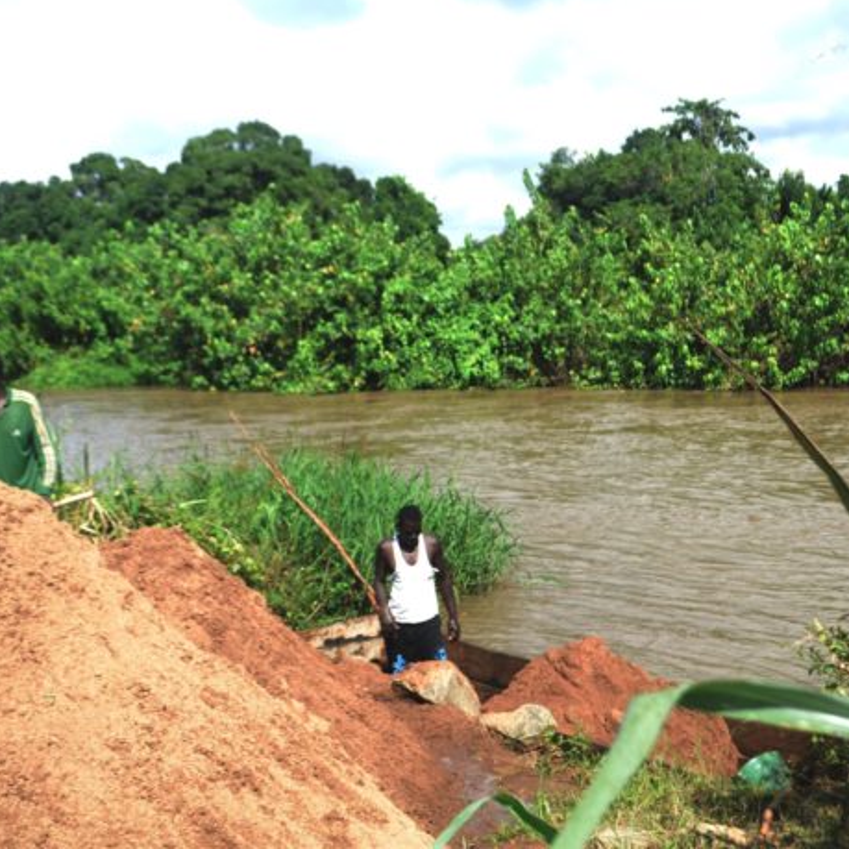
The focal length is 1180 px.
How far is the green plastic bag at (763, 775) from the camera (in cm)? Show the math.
Edge pixels: (736, 773), (791, 773)
Real span ~ 24.1 cm
Apparent span = 791 - 736 = 55 px
Distance from the camera = focal length * real span / apparent span = 1180 * 24.1 / 55 = 517.1 cm
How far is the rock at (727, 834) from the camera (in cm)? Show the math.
Edge pixels: (693, 827), (754, 840)
Real span ~ 22.9 cm
Apparent span = sqrt((754 - 693)**2 + (840 - 827)**2) = 62 px
Distance from the camera = focal length * real span / apparent span = 1180 * 22.9 / 62 = 435.8 cm
